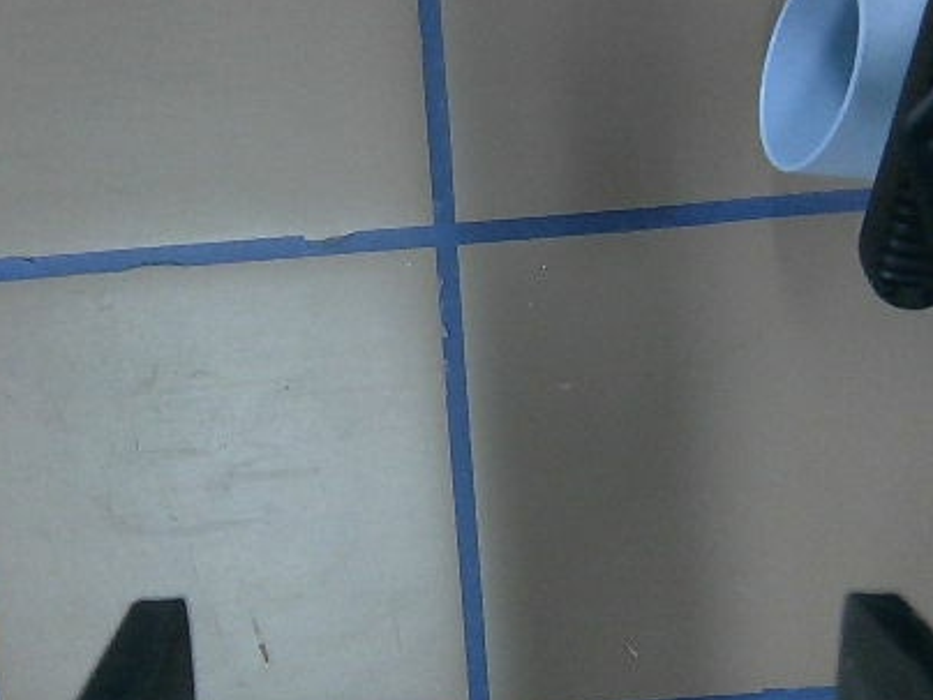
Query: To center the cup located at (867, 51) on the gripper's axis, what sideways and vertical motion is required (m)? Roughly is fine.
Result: right: 0.13m / up: 0.10m
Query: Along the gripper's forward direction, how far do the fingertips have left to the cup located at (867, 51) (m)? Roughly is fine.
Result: around 0.24m
